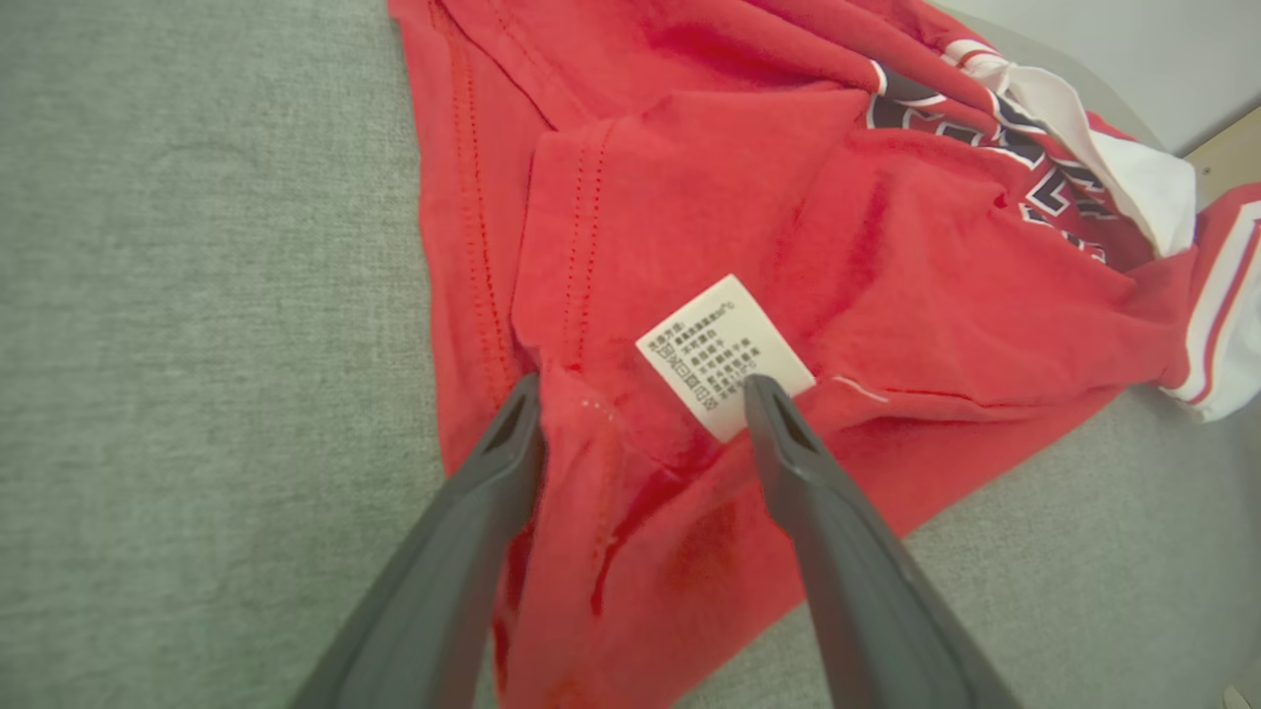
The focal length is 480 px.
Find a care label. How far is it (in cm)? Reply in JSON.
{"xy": [724, 349], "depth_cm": 10.8}
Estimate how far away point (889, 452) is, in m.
0.138
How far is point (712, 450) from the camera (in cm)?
11.4
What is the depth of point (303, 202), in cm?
10.9
